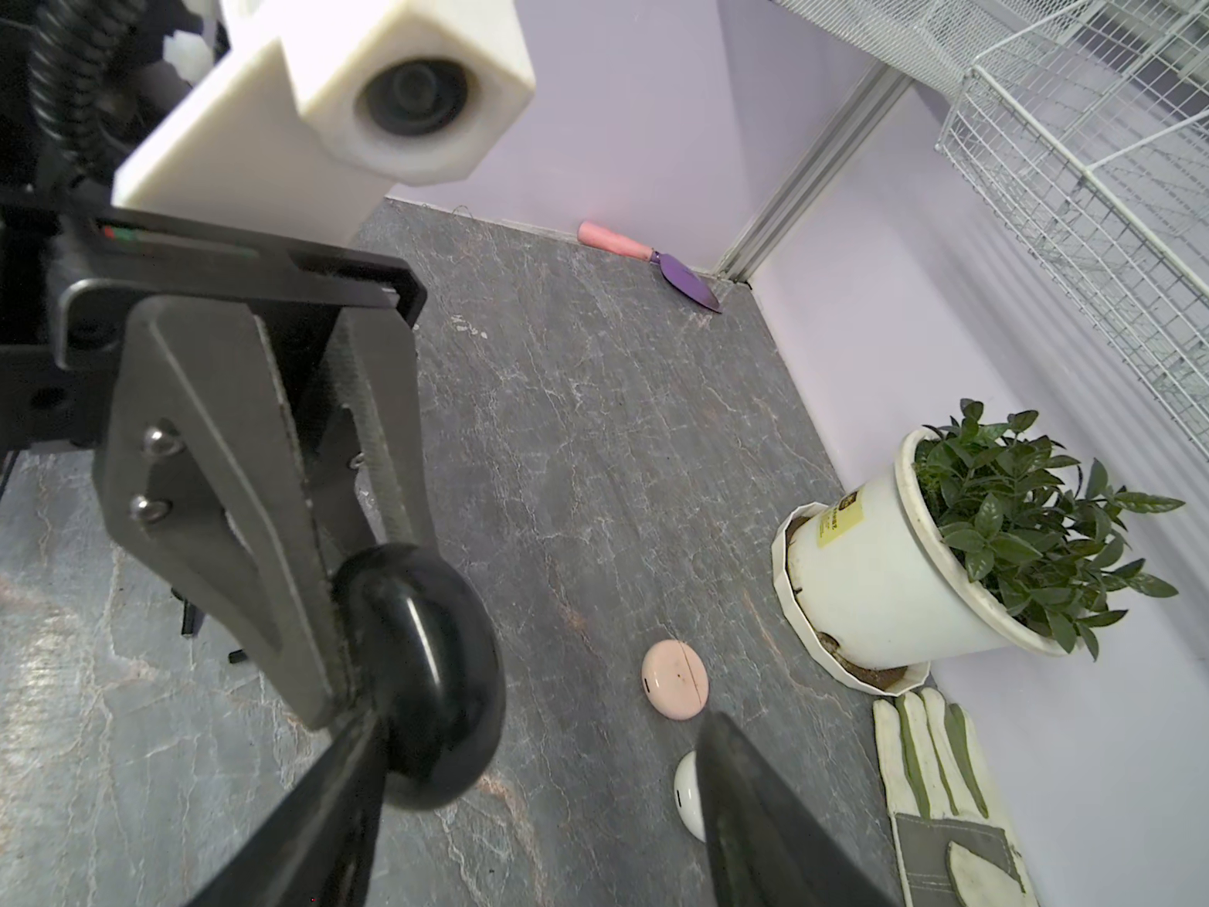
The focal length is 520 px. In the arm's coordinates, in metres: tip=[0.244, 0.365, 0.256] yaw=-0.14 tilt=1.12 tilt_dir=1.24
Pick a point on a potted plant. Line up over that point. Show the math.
Potted plant: pixel (966, 555)
Where the gripper would land: (367, 806)
Offset right in the image ≈ 0.319 m
Offset up in the image ≈ 0.118 m
Image right, in the arm's axes = (cos(yaw), sin(yaw)) = (cos(-0.14), sin(-0.14)) = (0.990, -0.140)
Image up, in the arm's axes = (-sin(yaw), cos(yaw)) = (0.140, 0.990)
Move = offset right × image right + offset up × image up = 0.319 × (0.990, -0.140) + 0.118 × (0.140, 0.990) = (0.332, 0.072) m
Goal = tip + move = (0.244, 0.365) + (0.332, 0.072) = (0.576, 0.437) m
Distance to move = √(0.332² + 0.072²) = 0.340 m
Lined up already (within 0.02 m)? 0.340 ≥ 0.02, so no
